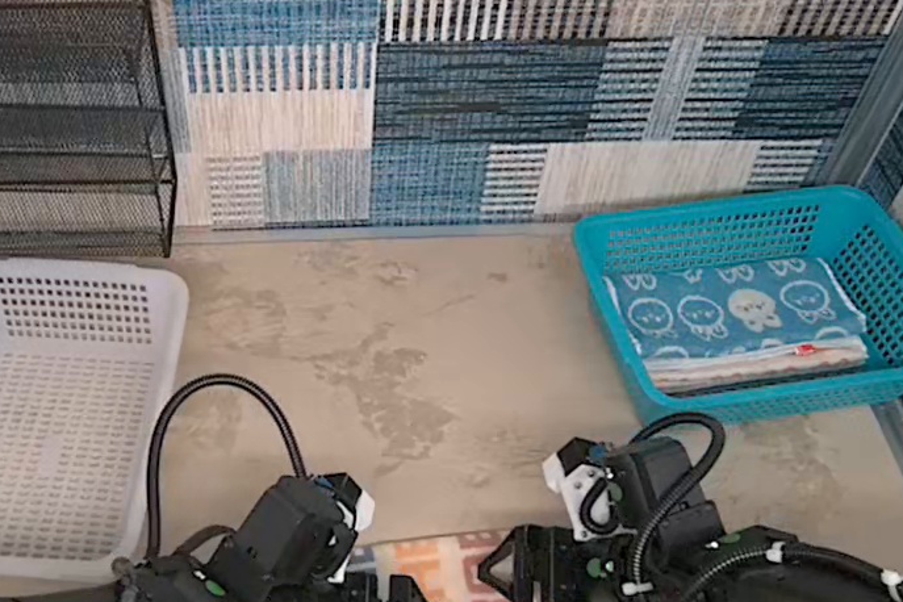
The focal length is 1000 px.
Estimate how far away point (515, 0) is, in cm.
103.3
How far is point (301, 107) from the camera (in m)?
1.135
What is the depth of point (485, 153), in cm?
118.3
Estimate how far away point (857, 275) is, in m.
1.115
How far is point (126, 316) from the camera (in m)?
1.080
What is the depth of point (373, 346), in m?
1.122
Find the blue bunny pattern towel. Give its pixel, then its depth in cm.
(751, 316), 109.9 cm
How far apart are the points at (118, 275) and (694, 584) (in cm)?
63.9
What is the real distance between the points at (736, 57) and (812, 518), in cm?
49.7
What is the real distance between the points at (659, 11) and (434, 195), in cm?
33.0
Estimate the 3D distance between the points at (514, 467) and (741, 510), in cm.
22.2
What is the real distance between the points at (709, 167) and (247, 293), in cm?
57.8
